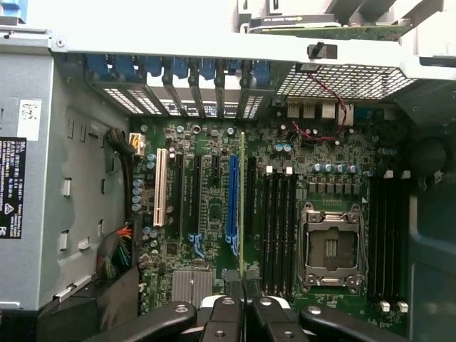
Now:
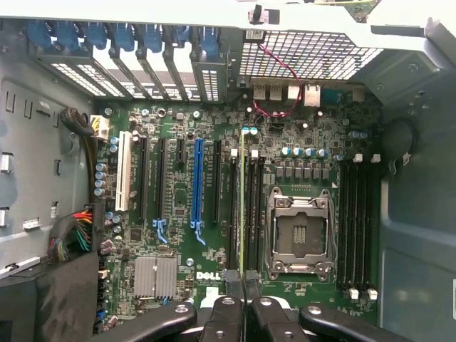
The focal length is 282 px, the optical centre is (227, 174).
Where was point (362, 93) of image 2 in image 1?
[393, 112]
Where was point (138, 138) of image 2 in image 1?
[174, 155]
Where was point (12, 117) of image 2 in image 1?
[71, 143]
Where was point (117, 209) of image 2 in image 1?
[155, 224]
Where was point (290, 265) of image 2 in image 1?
[322, 278]
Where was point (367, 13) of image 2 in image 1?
[400, 35]
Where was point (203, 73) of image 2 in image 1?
[249, 97]
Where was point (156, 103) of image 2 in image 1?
[191, 120]
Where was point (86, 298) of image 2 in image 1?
[130, 313]
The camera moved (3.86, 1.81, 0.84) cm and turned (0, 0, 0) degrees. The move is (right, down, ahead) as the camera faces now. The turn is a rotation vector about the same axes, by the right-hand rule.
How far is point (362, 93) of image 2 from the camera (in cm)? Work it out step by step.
Match in image 1: (393, 112)
Lens distortion: small
Corrected for the turn = (393, 112) rotated by (0, 0, 0) degrees = (393, 112)
Shift in x = 393 − 362 = 31 px
Pixels from centre = 393 − 227 = 166 px
Depth = (focal length × move right − pixels from centre × move ahead) / shift = (282 × 3.86 − 166 × 0.84) / 31 = (1088.52 − 139.44) / 31 = 949.08 / 31 = 30.6 cm
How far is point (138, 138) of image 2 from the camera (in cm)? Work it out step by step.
Match in image 1: (174, 155)
Lens distortion: small
Corrected for the turn = (174, 155) rotated by (0, 0, 0) degrees = (174, 155)
Shift in x = 174 − 138 = 36 px
Pixels from centre = 174 − 227 = -53 px
Depth = (focal length × move right − pixels from centre × move ahead) / shift = (282 × 3.86 − (-53) × 0.84) / 36 = (1088.52 − (-44.52)) / 36 = 1133.04 / 36 = 31.5 cm
